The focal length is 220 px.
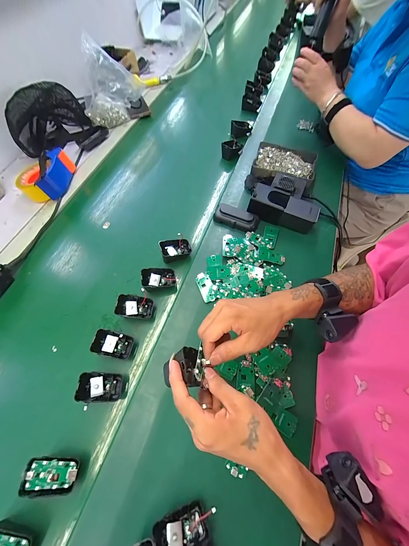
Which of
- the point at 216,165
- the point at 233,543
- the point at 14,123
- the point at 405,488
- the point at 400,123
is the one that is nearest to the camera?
the point at 405,488

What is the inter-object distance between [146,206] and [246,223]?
31.4 cm

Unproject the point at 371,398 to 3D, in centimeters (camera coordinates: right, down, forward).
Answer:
(18.3, 13.8, 24.0)

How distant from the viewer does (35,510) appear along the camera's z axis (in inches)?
12.77

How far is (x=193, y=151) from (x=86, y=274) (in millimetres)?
740

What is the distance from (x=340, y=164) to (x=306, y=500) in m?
0.783

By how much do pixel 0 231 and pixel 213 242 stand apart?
0.552 m

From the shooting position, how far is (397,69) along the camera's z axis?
493mm

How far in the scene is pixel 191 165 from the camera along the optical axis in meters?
1.014

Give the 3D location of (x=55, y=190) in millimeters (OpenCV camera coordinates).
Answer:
(-411, -227, 603)

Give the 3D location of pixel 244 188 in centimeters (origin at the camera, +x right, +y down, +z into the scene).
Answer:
(10.9, -22.9, 59.6)

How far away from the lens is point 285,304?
0.950 feet

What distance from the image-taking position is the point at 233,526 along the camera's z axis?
0.306m

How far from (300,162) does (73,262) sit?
2.117 ft

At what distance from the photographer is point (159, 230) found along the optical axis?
0.702 metres

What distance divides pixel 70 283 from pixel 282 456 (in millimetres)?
543

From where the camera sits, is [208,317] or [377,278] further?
[377,278]

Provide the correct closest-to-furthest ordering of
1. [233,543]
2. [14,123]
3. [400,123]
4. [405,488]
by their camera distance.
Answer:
1. [405,488]
2. [233,543]
3. [400,123]
4. [14,123]

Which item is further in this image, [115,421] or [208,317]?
[115,421]

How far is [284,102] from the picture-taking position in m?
0.668

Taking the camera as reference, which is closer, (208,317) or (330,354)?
(208,317)

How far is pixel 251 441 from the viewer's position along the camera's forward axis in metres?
0.219

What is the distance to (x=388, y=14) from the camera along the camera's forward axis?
0.571 m
